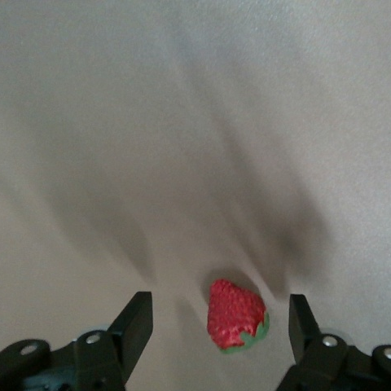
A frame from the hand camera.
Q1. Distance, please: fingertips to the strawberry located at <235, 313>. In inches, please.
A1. 0.6 inches

